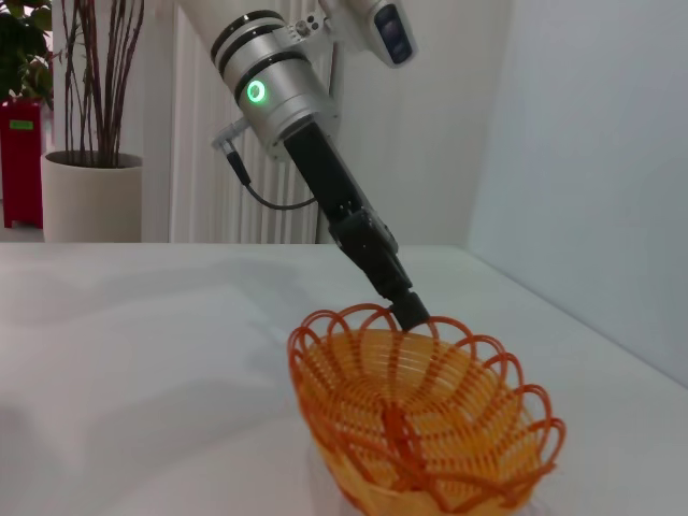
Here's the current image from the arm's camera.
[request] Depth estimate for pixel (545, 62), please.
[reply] ~75.2 centimetres.
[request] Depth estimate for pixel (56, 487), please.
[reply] ~33.0 centimetres.
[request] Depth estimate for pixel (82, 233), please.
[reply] ~209.9 centimetres.
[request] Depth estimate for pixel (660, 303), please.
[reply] ~57.7 centimetres.
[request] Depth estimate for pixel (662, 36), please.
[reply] ~59.3 centimetres.
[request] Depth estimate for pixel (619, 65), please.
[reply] ~64.2 centimetres.
